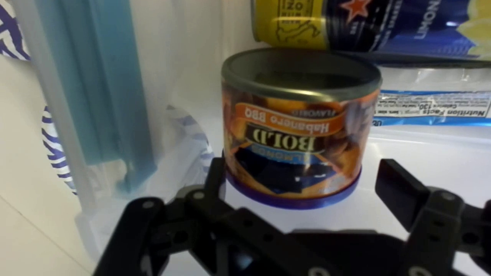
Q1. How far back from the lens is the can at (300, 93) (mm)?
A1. 111 millimetres

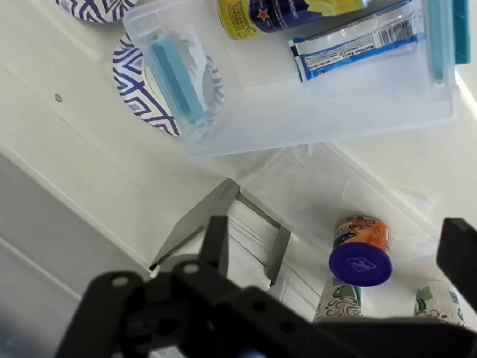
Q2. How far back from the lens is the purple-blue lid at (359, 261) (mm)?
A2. 548 millimetres

